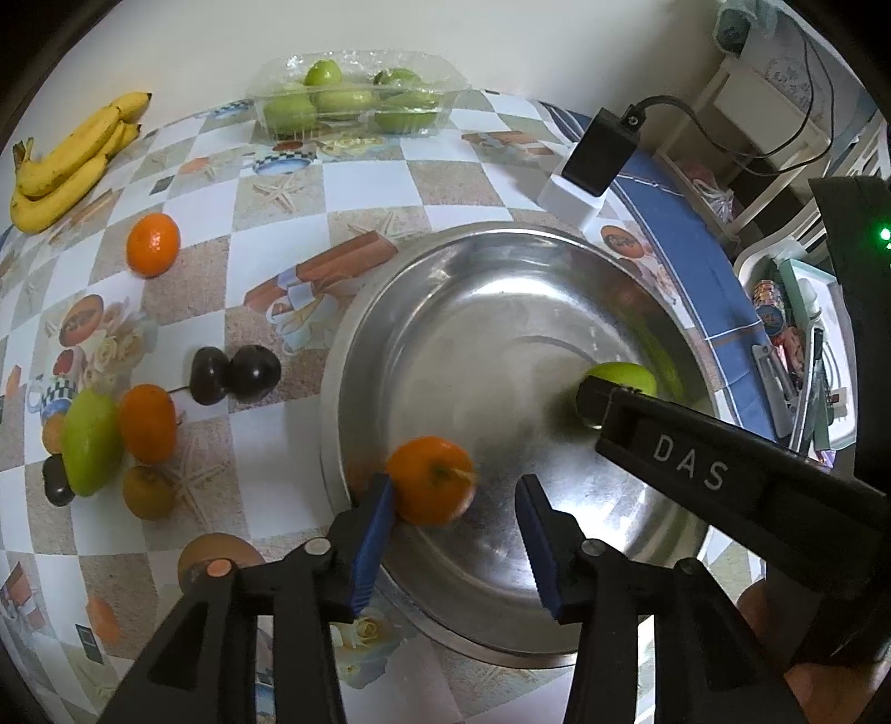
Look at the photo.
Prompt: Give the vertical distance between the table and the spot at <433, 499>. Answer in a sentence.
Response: It's 4.8 centimetres up.

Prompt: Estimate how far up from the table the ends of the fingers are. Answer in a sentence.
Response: The tips are 3.0 centimetres up.

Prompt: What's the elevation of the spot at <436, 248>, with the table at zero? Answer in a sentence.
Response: Its height is 3.1 centimetres.

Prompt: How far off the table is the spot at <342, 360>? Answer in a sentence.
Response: It's 3.3 centimetres up.

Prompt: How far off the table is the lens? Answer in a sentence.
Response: The camera is at 16.0 centimetres.

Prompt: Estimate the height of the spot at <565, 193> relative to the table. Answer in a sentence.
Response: Its height is 2.3 centimetres.

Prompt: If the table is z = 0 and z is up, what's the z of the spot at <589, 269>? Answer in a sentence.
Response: It's 2.2 centimetres up.

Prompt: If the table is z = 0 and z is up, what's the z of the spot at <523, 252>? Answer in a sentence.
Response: It's 2.2 centimetres up.

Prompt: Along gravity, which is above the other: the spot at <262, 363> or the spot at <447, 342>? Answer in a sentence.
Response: The spot at <262, 363> is higher.

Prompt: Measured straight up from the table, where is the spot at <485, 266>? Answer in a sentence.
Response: Its height is 1.5 centimetres.

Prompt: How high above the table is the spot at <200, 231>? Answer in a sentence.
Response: It's 0.0 centimetres up.

